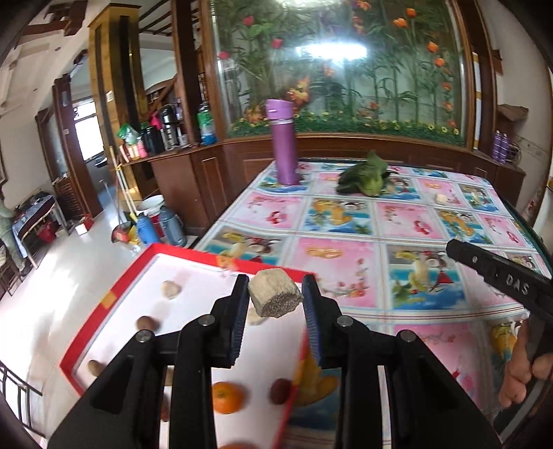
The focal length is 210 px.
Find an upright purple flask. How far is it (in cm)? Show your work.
Position in the image: (284, 143)
Edge pixels: (272, 143), (296, 140)
Size in the image = √((296 - 272)² + (143 - 140)²) = 24 px
Actual size ≈ 5.9 cm
Distance = focal length × actual size / size in the image = 210 × 5.9 / 24 = 51.6 cm
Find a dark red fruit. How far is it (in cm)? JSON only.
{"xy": [280, 390], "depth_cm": 14.6}
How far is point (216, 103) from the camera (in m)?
1.24
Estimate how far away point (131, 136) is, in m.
1.39
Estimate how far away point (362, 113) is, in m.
1.13
